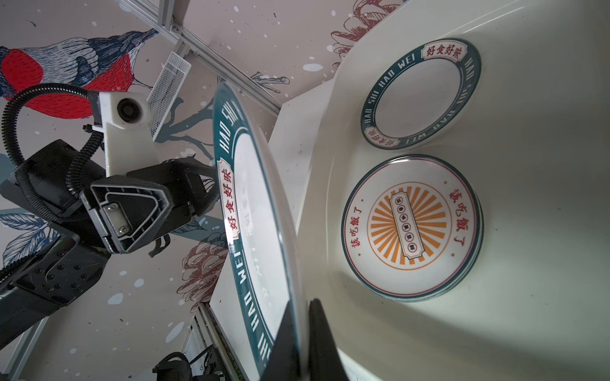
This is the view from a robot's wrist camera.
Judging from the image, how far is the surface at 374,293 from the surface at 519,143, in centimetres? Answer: 24.3 centimetres
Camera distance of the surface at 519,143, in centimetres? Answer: 23.8 centimetres
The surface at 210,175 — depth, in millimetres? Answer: 222 millimetres
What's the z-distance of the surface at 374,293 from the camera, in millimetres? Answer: 303 millimetres
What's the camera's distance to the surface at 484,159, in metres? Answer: 0.258 metres
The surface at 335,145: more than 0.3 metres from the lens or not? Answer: Yes
